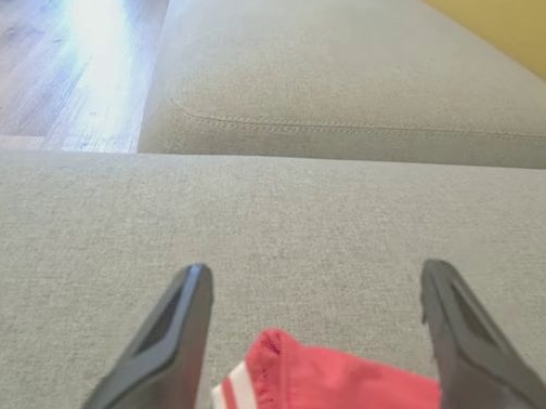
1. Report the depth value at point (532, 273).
approx. 280 millimetres
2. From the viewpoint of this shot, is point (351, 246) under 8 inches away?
no
